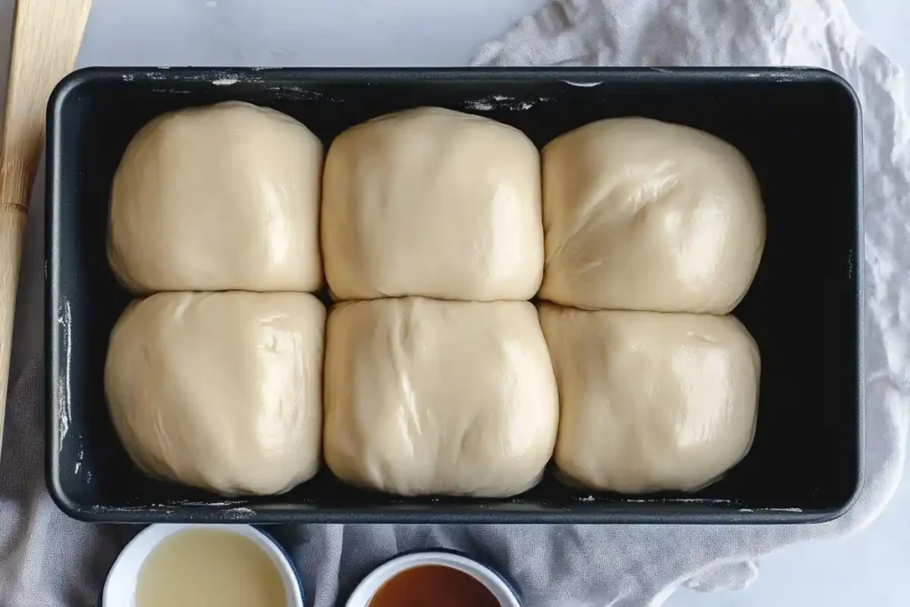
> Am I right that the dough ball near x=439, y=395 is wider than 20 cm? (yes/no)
no
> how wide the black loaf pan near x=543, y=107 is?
13.8 cm
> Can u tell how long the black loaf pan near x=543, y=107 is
25.1 cm
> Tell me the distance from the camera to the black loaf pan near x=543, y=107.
43.0 cm
